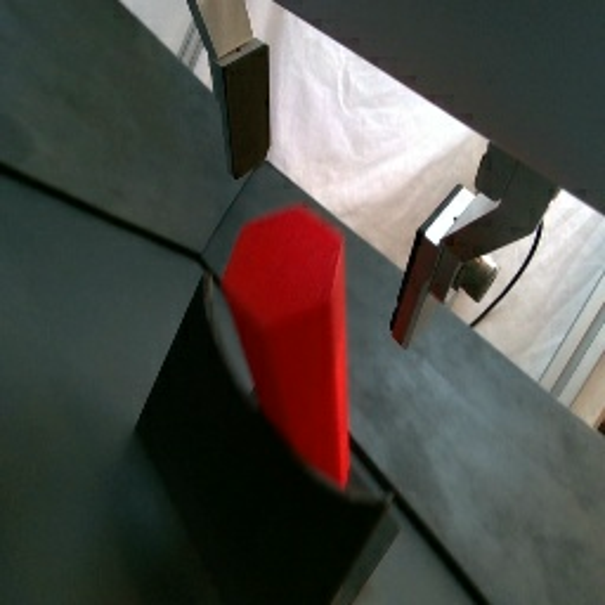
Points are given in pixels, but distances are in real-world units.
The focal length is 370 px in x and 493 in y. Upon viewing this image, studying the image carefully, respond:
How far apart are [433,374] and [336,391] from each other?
0.308 m

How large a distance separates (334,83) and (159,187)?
0.416 meters

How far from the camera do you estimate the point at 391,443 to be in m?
0.369

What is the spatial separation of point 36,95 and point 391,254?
0.473 metres

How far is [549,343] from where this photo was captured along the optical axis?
493mm

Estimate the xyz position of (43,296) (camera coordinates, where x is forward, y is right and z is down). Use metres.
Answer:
(0.233, -0.160, -0.004)

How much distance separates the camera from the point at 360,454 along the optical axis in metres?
0.368

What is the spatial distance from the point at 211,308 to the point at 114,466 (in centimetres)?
7.2

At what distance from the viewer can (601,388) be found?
1.478ft

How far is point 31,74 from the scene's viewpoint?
34.6 cm

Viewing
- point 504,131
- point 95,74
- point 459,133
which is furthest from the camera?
point 459,133

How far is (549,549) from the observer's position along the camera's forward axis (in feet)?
1.043

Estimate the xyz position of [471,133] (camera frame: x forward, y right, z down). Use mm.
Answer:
(568, 272, -199)

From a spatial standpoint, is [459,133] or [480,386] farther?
[459,133]

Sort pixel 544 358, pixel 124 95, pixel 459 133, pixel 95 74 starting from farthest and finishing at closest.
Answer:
pixel 459 133, pixel 544 358, pixel 124 95, pixel 95 74

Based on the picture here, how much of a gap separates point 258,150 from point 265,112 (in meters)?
0.011

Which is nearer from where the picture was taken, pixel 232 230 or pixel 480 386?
pixel 480 386

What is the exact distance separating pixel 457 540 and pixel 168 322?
0.290 metres

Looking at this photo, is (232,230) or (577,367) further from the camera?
(232,230)

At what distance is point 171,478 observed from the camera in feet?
0.607

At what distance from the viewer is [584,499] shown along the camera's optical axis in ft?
1.122

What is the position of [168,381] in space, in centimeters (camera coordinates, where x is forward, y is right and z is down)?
(19.3, -6.6, 3.0)

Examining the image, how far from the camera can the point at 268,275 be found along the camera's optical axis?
0.387 ft
